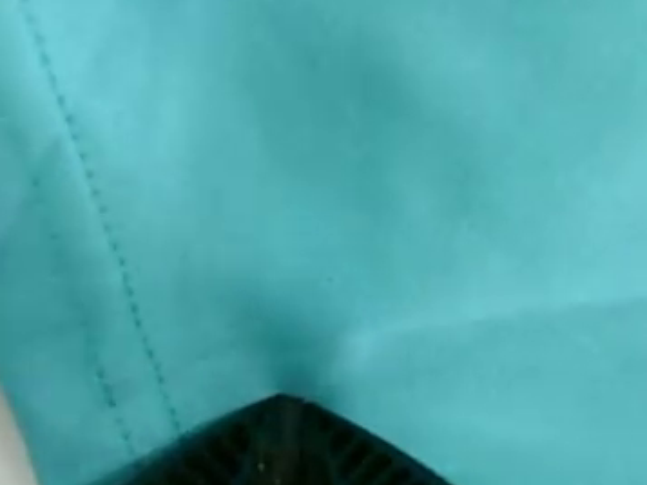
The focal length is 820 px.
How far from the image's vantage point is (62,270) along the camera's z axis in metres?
0.105

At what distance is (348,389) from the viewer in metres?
0.116

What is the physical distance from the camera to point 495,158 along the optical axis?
4.62 inches

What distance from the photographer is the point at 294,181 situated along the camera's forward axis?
0.360 feet

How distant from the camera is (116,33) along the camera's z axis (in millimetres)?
101

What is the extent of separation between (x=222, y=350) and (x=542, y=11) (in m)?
0.063

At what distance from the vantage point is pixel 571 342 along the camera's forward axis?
4.63 inches

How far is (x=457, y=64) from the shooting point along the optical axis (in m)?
0.114

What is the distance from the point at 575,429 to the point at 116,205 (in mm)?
74

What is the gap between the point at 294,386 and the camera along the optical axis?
4.56 inches

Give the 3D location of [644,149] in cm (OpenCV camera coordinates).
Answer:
(4.6, -1.3, 11.9)

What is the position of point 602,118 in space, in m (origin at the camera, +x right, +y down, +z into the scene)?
(0.040, -0.018, 0.117)

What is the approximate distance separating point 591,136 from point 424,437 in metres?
0.050

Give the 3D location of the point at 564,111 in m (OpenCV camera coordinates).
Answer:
(0.034, -0.018, 0.116)

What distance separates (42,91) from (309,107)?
3.2 centimetres

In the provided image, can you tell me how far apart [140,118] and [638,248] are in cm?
7.5

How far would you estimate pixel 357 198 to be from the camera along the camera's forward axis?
0.118 meters
